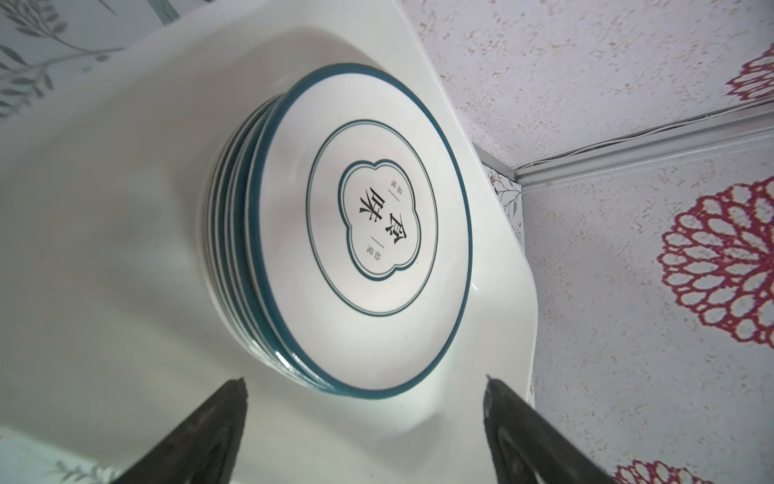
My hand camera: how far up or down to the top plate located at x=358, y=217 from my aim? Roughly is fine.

Up 3cm

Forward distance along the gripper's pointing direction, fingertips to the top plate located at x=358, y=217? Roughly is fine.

9cm

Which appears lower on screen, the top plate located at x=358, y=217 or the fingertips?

The fingertips

